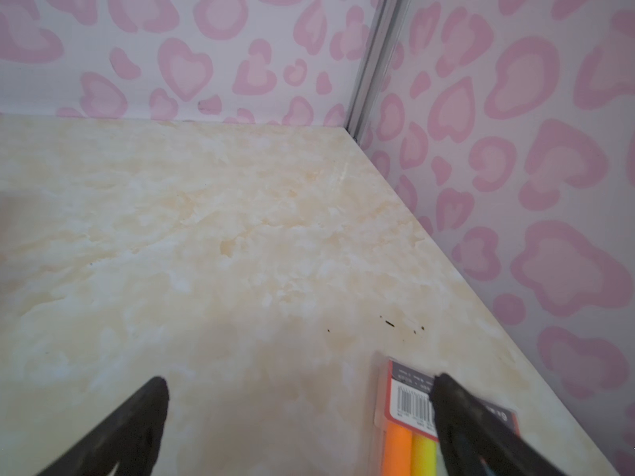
Question: What's the range from the camera to the spot at column 391, row 365?
(A) 198 millimeters (B) 109 millimeters
Answer: (A) 198 millimeters

Question: What distance separates the spot at column 294, row 81 from the camera?
(A) 1998 millimeters (B) 940 millimeters (C) 4248 millimeters (D) 442 millimeters
Answer: (D) 442 millimeters

Question: Estimate the camera's range to the spot at column 55, row 80.
(A) 218 millimeters (B) 326 millimeters
Answer: (B) 326 millimeters

